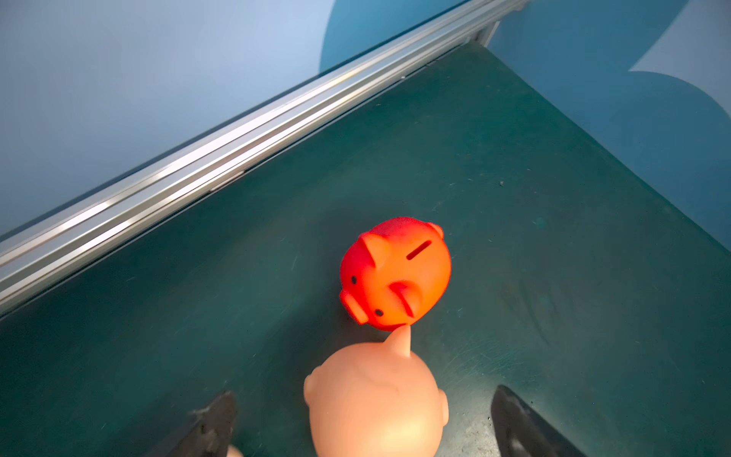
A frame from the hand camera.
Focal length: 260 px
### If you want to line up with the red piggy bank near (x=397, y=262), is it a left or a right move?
right

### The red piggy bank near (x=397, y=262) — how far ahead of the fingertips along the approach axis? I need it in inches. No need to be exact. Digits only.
5

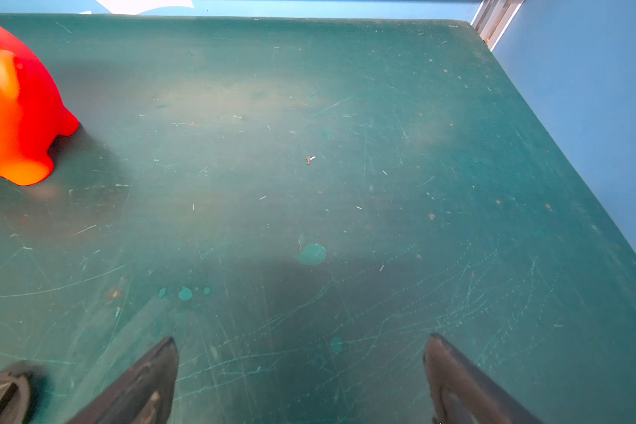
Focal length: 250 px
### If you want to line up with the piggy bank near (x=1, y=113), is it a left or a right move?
left

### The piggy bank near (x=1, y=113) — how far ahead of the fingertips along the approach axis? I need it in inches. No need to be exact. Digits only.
4

